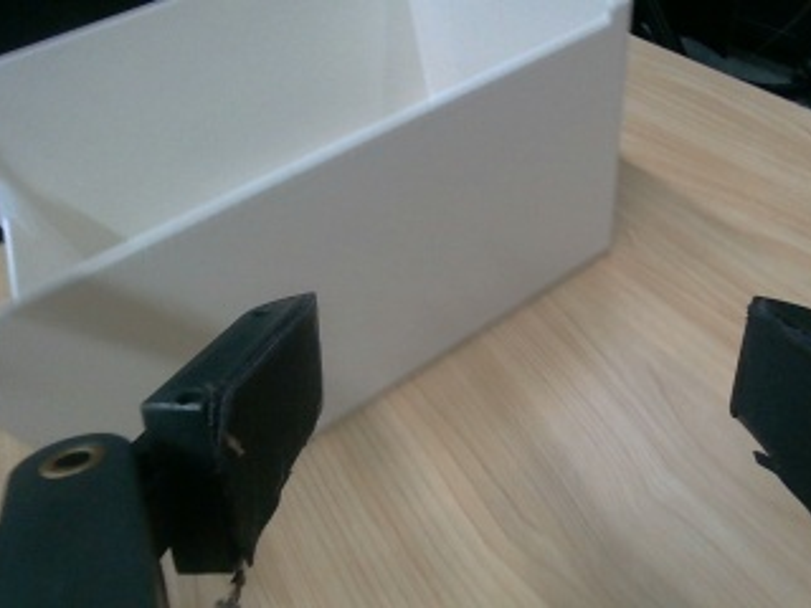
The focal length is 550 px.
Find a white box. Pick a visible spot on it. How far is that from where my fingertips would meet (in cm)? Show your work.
Where the fingertips would meet: at (516, 335), depth ≈ 11.2 cm
White box: at (356, 241), depth ≈ 21.8 cm
Ahead = object depth − fingertip depth = 21.8 − 11.2 = 10.6 cm
Right of the fingertips ≈ -5.5 cm
Down from the fingertips ≈ -3.1 cm
Distance = √(ahead² + right² + down²) = √(10.6² + (-5.5)² + (-3.1)²) = 12.3 cm
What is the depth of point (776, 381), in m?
0.085
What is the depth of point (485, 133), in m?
0.220
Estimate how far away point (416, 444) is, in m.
0.271
